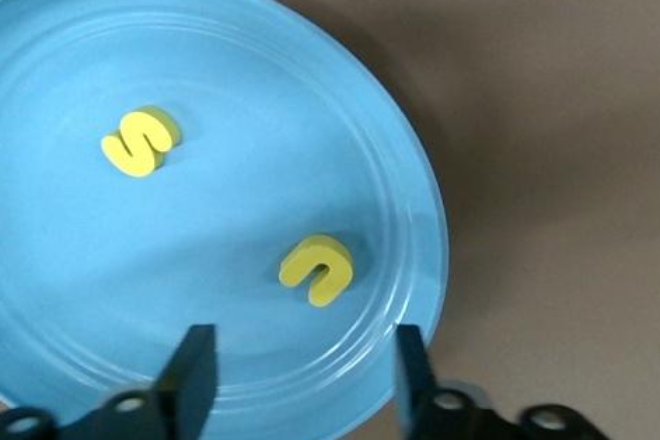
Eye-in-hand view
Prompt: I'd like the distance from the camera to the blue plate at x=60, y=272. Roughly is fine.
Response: The estimated depth of the blue plate from the camera is 8 inches.

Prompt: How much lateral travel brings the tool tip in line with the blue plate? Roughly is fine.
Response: The horizontal offset in the image from the tool tip to the blue plate is 4 inches to the left.

